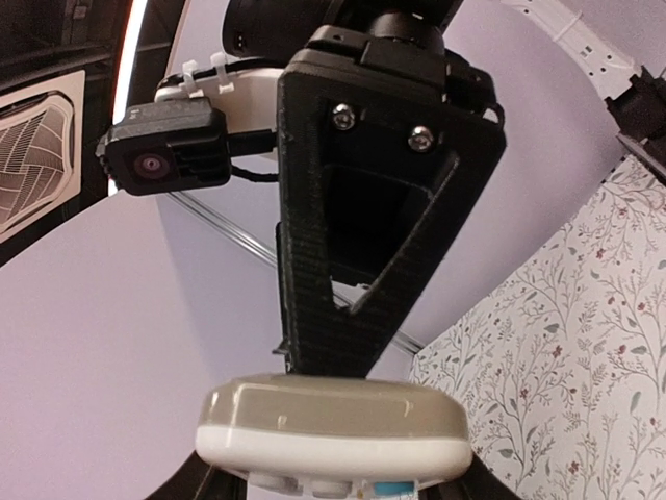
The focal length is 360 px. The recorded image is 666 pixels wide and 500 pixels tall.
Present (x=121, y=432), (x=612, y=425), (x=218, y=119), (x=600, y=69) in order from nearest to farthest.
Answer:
(x=218, y=119) < (x=612, y=425) < (x=600, y=69) < (x=121, y=432)

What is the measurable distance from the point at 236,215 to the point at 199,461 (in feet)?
3.017

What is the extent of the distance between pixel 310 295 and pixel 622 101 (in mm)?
454

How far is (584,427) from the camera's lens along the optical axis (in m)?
0.288

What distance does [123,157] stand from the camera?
119 mm

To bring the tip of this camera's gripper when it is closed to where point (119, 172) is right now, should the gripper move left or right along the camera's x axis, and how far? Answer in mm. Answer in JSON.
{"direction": "left", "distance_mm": 86}

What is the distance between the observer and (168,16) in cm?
198.4

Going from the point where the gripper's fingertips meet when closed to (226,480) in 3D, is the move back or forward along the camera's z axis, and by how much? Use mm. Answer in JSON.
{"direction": "back", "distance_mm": 32}

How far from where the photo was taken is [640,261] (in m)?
0.335

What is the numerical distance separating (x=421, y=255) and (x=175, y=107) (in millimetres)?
105

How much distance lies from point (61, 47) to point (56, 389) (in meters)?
2.152

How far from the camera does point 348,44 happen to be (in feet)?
0.316

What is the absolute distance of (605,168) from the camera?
538mm

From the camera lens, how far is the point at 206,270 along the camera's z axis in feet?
2.766

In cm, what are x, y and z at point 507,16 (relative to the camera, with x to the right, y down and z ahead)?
(31.1, -40.2, 48.1)

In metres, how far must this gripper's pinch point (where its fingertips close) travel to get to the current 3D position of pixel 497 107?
0.110

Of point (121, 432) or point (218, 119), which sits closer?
point (218, 119)

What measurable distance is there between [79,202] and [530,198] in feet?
9.646

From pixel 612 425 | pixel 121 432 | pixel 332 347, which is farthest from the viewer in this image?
pixel 121 432

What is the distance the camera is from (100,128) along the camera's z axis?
2198 millimetres

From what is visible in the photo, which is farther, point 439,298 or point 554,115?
point 439,298

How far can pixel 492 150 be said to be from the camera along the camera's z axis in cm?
8.6

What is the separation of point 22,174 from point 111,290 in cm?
159.0

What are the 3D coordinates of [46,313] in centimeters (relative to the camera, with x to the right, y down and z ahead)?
(-58.9, 14.1, 56.7)

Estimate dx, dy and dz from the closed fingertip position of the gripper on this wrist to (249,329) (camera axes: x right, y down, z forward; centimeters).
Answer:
(-18.5, 14.2, 69.3)

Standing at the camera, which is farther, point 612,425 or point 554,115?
point 554,115

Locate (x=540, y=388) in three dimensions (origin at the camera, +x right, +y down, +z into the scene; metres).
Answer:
(0.287, 0.194, 0.399)
